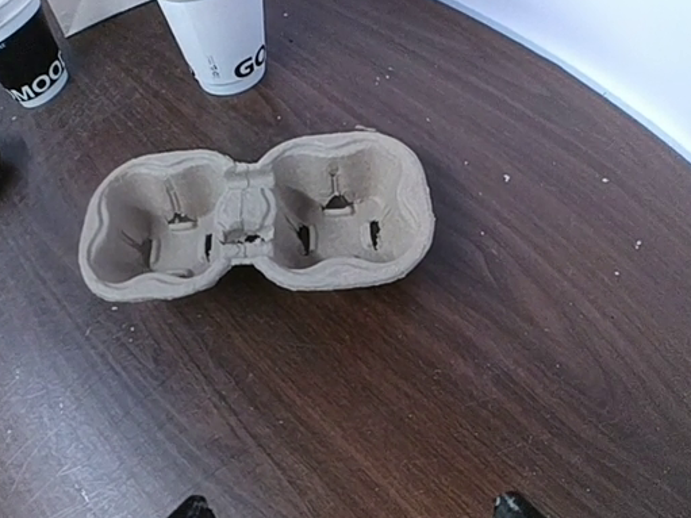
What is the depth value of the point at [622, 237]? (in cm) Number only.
29.8
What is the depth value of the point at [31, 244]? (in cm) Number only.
30.7
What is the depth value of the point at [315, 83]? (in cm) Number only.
37.2
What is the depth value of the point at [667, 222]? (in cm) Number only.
30.4
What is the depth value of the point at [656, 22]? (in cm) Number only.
30.3
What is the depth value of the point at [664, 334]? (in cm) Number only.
26.3
